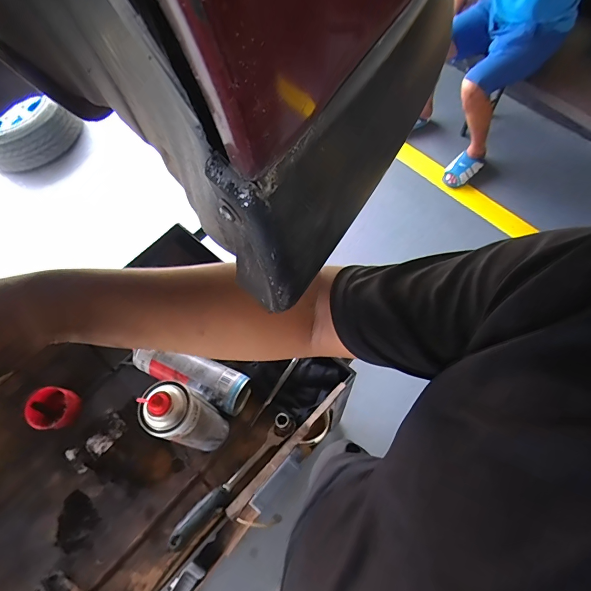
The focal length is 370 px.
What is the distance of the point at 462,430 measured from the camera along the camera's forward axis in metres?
0.229

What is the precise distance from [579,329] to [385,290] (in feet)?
0.433

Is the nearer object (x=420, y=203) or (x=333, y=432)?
(x=333, y=432)

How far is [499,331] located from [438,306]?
0.171 ft

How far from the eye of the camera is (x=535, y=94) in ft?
4.790

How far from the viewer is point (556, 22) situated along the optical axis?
4.333 ft

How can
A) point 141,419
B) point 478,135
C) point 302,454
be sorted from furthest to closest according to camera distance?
point 478,135 > point 302,454 > point 141,419

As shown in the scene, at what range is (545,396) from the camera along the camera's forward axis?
20.1cm

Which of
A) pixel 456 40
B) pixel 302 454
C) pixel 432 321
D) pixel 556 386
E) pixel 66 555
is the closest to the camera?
pixel 556 386

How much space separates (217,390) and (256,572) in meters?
0.901

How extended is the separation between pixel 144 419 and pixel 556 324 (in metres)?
0.417

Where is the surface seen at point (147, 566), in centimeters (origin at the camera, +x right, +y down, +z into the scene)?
(-21.2, 38.9, 53.6)

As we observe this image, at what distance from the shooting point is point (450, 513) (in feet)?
0.726

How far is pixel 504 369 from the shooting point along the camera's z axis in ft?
0.721

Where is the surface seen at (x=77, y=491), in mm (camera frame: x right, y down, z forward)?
(-343, 309, 590)

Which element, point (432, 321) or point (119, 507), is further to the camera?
point (119, 507)

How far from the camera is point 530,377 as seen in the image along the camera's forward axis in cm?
20.8

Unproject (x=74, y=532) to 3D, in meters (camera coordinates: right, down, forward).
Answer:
(-0.333, 0.357, 0.563)

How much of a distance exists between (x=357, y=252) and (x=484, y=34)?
3.242 ft

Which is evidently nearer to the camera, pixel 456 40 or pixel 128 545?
pixel 128 545

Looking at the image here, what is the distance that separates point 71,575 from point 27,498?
0.135m

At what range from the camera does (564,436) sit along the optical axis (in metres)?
0.188

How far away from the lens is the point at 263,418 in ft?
2.003
